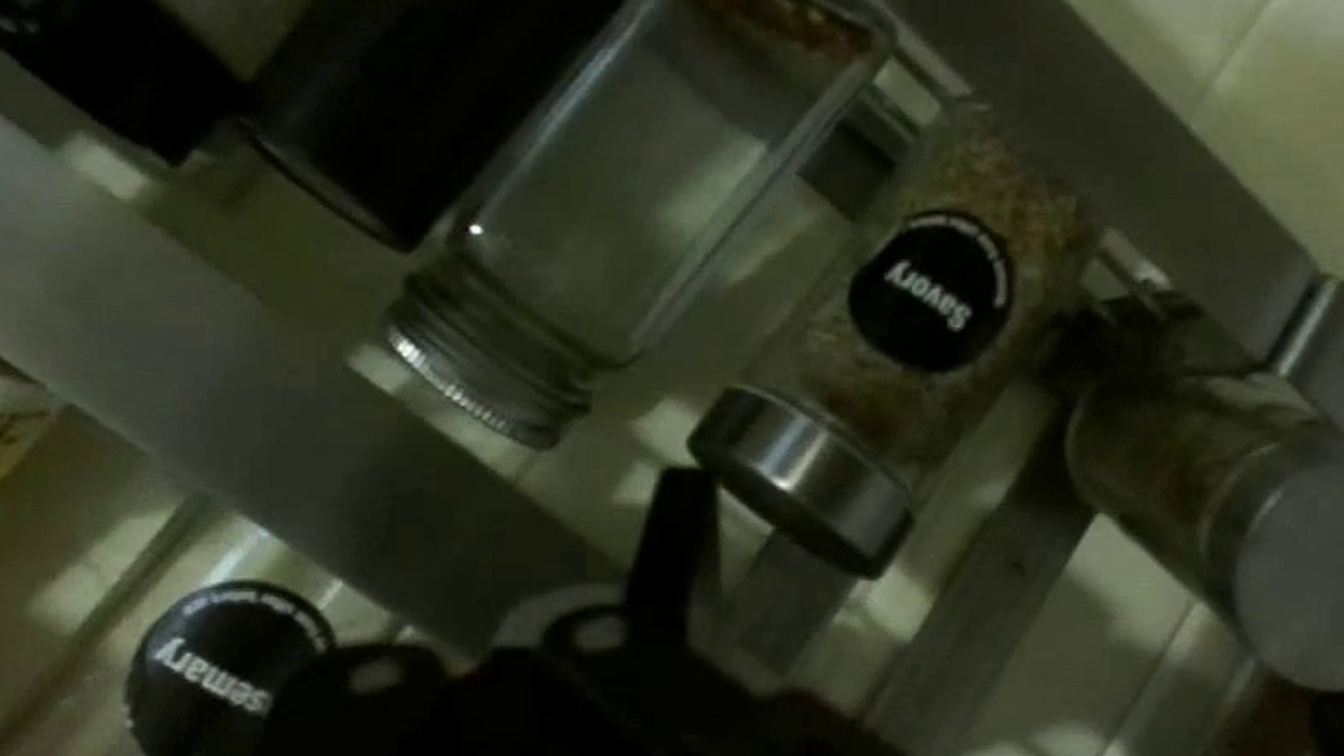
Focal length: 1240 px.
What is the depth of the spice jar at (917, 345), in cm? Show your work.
Physical span ≈ 4.0 cm
Edge pixels: (829, 277), (993, 404)
Apparent span = √((993 - 829)² + (404 - 277)²) = 207 px
Distance = focal length · physical span / apparent span = 1240 · 4.0 / 207 = 24.0 cm
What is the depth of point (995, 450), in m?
0.316
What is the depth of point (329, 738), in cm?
9.9
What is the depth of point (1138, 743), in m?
0.330
